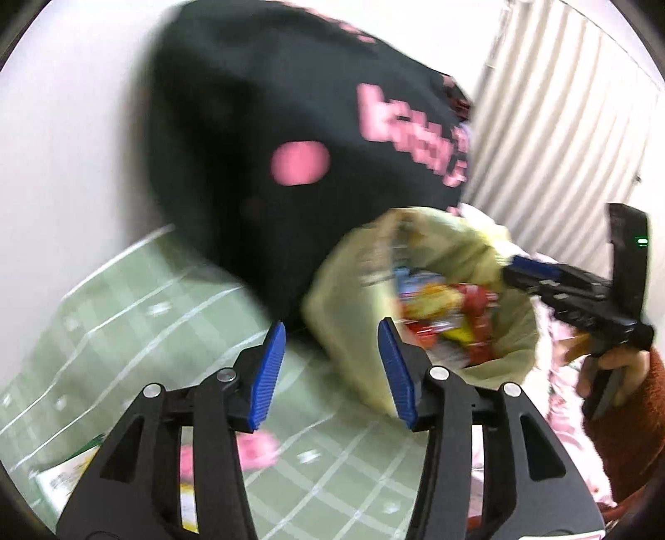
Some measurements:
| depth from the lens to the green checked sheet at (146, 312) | 18 centimetres |
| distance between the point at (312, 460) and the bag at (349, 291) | 16 centimetres |
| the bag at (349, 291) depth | 20 centimetres |
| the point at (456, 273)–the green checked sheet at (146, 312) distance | 35 centimetres |
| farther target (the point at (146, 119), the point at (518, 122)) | the point at (518, 122) |
